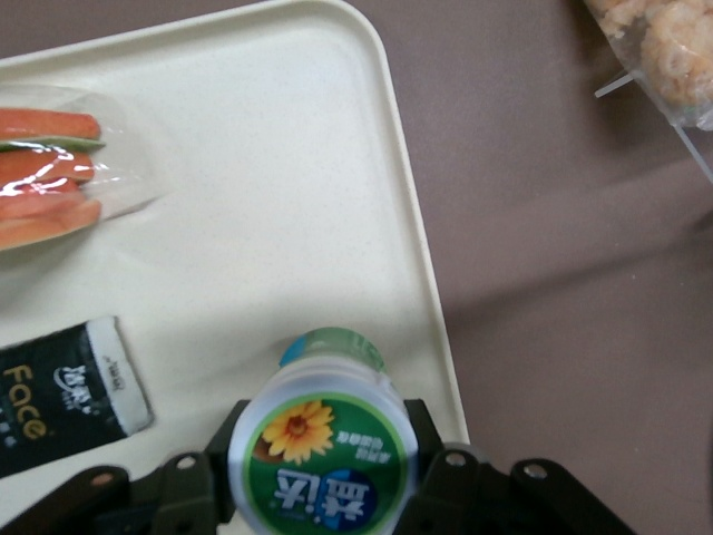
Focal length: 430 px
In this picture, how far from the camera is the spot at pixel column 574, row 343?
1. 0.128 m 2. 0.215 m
2
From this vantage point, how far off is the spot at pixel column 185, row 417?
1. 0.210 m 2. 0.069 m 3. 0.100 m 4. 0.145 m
1
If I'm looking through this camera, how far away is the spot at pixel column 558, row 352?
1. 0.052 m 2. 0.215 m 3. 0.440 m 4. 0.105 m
2
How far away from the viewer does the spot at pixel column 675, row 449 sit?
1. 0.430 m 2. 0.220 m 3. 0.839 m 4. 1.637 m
2
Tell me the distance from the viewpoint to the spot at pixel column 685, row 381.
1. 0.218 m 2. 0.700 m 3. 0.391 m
1
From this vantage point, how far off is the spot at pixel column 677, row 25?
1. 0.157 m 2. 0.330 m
1
